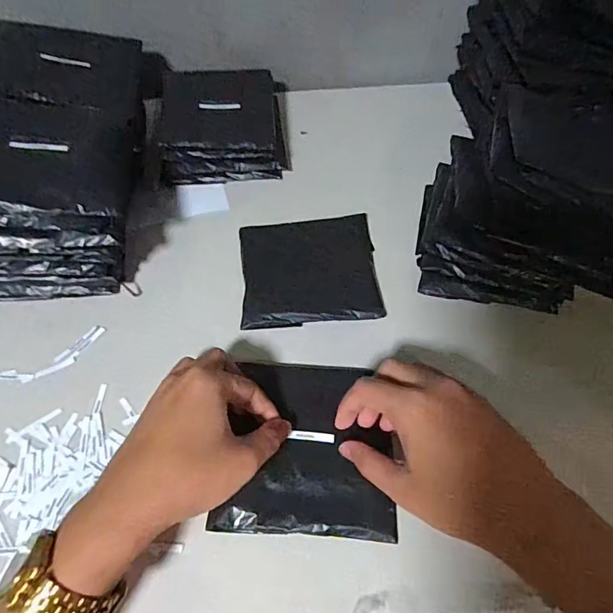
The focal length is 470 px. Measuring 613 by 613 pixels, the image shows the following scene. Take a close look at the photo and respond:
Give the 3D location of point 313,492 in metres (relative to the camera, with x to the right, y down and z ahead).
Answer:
(0.005, 0.135, 0.339)

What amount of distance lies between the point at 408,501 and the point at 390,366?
9.3 centimetres

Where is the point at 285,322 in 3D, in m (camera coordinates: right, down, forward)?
(-0.019, 0.015, 0.425)

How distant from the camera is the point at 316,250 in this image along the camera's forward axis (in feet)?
1.56

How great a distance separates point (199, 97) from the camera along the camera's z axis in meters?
0.52

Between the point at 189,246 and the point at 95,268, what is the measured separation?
100 mm

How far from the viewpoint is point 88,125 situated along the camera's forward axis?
1.548ft

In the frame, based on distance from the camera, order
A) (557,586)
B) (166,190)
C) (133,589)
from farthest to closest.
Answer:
(166,190)
(133,589)
(557,586)

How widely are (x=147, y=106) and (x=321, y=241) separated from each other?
0.25 metres

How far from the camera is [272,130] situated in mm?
544

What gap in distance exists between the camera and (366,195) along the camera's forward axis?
2.122ft

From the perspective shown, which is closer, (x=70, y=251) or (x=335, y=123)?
(x=70, y=251)

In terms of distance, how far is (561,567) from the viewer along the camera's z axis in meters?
0.26

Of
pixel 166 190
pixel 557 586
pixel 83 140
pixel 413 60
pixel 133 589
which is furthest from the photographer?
pixel 413 60

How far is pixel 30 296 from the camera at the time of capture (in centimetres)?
43.4

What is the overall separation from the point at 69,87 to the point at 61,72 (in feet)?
0.05

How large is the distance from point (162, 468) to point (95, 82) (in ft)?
1.36

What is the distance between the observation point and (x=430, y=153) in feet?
2.08

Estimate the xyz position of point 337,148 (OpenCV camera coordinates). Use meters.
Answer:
(0.043, -0.218, 0.645)

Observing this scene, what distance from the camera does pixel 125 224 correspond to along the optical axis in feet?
1.60

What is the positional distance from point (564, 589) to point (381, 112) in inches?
22.45

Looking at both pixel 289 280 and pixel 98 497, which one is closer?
pixel 98 497

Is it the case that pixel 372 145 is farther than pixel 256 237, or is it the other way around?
pixel 372 145
